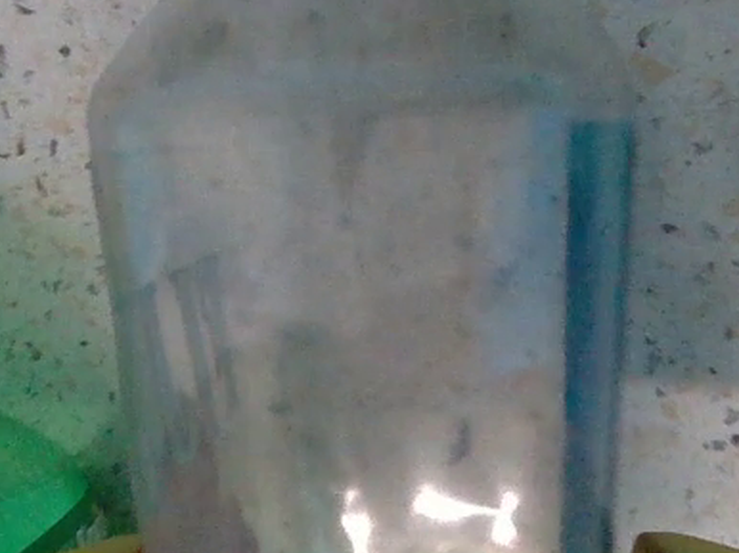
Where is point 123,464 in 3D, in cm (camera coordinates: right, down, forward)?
(-4.6, 3.5, 14.1)

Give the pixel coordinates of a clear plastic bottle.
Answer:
(362, 305)

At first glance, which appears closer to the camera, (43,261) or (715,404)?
(715,404)

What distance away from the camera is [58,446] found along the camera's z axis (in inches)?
5.57

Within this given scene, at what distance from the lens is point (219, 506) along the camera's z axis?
7.1cm

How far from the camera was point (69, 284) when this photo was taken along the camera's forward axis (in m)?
0.135

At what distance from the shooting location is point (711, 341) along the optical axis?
0.363 ft

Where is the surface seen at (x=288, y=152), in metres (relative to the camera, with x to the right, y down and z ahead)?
(-0.007, -0.011, 0.064)

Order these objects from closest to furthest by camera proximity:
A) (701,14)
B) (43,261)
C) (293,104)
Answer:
(293,104)
(701,14)
(43,261)

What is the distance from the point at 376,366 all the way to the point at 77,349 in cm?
8.9

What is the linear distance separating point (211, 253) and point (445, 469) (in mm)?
29

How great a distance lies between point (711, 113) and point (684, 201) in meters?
0.013

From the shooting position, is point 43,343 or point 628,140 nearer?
point 628,140

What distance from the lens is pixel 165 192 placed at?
0.066 metres

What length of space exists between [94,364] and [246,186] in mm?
86

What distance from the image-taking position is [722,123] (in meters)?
0.104

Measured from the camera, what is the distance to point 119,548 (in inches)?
3.34

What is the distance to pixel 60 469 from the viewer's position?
0.439 ft
